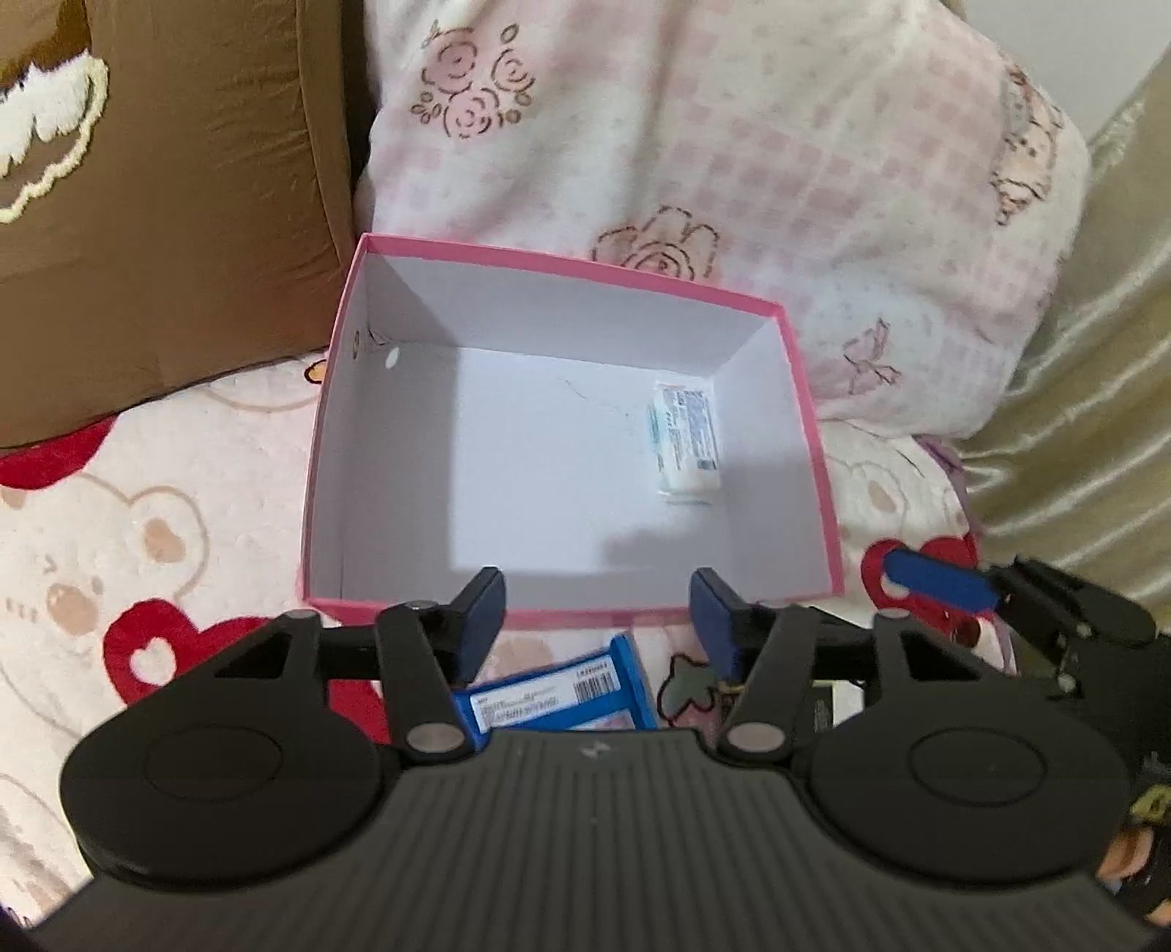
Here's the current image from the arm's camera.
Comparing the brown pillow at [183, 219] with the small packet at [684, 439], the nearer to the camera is the brown pillow.
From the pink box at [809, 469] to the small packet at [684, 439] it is 11.7 cm.
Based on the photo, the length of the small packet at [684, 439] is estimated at 9.6 cm.
